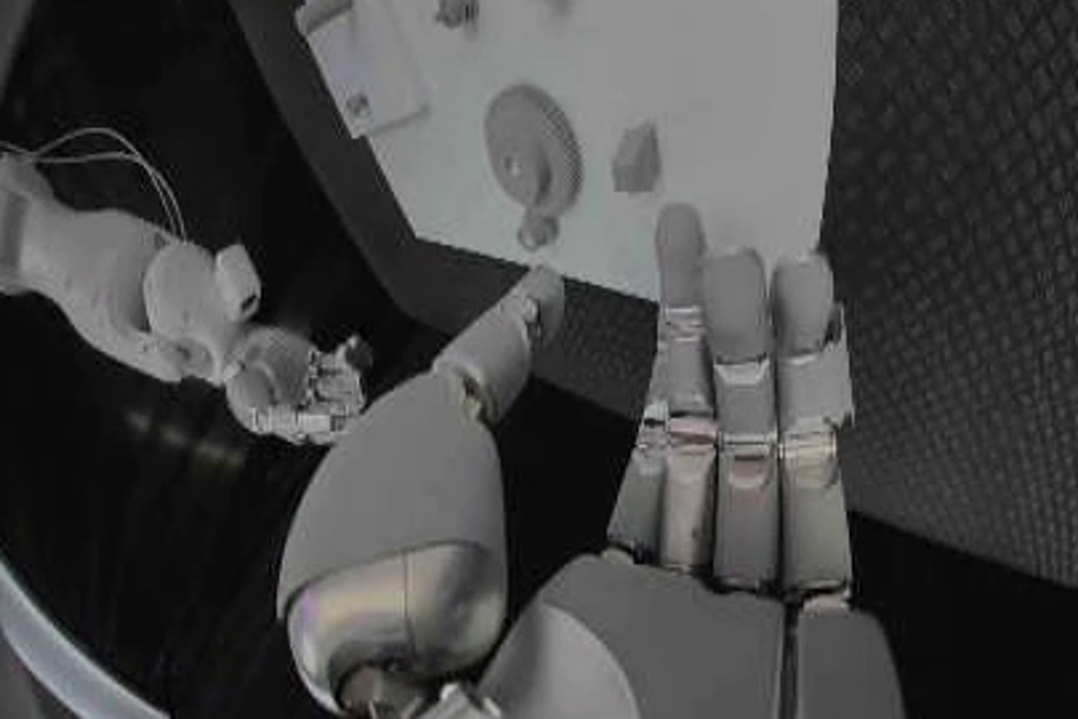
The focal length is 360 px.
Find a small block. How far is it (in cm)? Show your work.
Position in the image: (640, 155)
Edge pixels: (637, 126), (637, 193)
Apparent size = 193 - 126 = 67 px
Physical size ≈ 2.4 cm
Distance = focal length * physical size / apparent size = 360 * 2.4 / 67 = 12.9 cm
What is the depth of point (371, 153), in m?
0.331
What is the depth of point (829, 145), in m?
0.105
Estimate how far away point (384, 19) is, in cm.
16.7
